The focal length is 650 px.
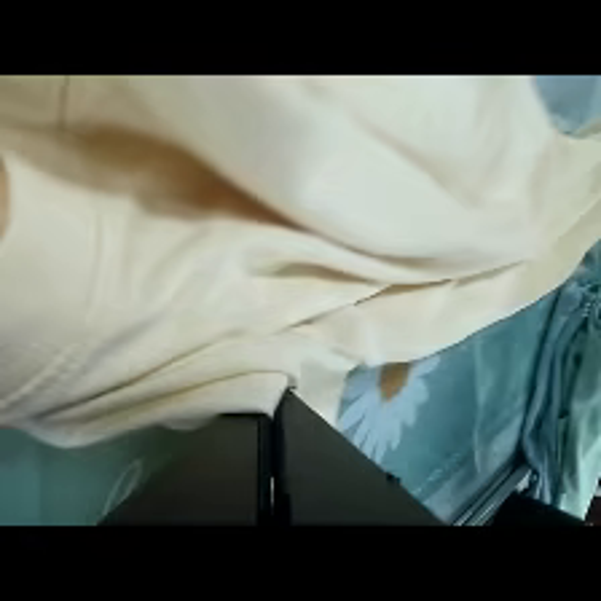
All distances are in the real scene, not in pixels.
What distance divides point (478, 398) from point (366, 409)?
17.7 centimetres

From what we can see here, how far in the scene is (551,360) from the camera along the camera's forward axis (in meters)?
0.600

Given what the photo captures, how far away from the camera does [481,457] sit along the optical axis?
0.549 meters

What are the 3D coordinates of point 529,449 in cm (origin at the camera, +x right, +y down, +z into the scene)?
(24.5, 13.6, 63.2)

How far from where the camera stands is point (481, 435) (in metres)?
0.534

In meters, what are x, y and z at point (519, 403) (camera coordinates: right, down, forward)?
(0.218, 0.085, 0.588)

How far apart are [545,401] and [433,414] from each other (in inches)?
9.08

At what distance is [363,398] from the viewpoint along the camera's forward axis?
0.358 m

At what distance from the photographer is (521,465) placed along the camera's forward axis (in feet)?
2.111

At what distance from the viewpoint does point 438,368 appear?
1.395 ft

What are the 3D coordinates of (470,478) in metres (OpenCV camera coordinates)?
(0.161, 0.142, 0.543)

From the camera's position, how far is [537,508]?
23.80 inches

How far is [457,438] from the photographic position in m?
0.494

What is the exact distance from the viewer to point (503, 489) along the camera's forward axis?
61.9cm
